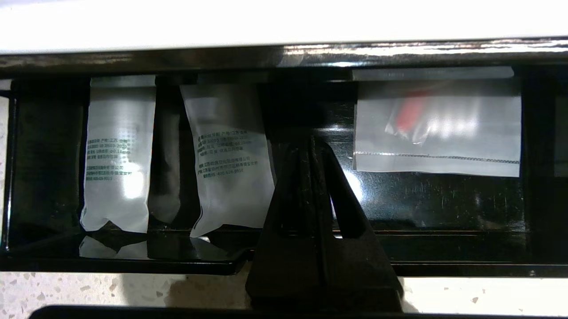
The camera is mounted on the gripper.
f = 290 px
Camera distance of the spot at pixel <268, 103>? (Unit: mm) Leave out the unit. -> 133
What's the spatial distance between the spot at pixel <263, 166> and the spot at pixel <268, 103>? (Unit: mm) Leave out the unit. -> 29
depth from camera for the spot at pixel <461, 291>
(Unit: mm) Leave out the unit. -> 138
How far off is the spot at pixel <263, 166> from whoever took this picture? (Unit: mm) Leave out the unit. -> 134
